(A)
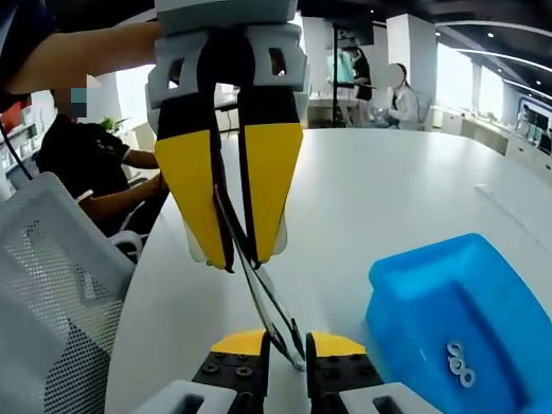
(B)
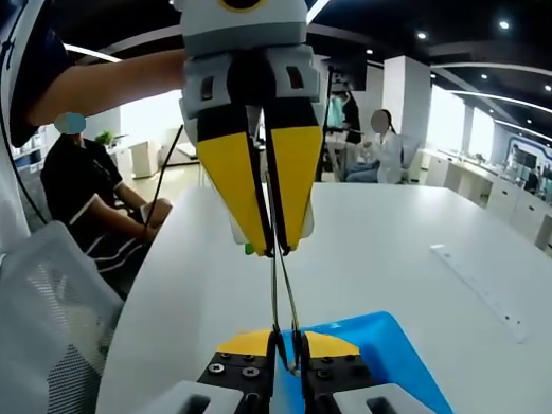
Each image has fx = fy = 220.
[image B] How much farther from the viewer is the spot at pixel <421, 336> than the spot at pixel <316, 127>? 116 millimeters
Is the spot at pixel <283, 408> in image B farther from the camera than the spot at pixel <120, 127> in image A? no
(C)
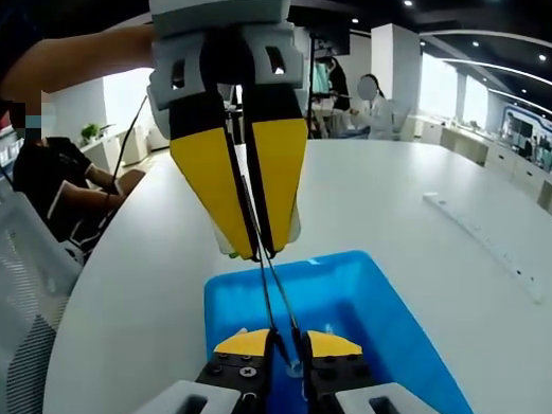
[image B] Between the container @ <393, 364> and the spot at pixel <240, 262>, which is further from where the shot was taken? the spot at pixel <240, 262>
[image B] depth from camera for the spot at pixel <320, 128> 88 millimeters
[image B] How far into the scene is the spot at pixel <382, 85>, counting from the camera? 3647 millimeters
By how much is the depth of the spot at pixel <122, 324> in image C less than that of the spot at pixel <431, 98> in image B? 3026 millimeters
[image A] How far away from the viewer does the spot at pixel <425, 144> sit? 544 millimeters
